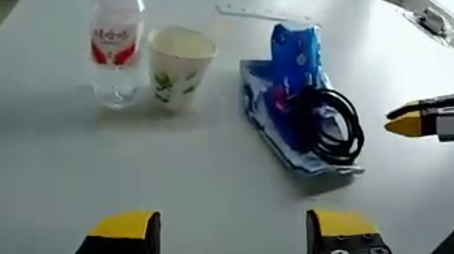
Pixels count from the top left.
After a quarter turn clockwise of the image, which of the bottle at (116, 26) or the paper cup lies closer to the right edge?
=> the bottle
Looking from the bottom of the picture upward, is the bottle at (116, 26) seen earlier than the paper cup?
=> no
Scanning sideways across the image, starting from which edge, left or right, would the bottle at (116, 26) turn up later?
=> right
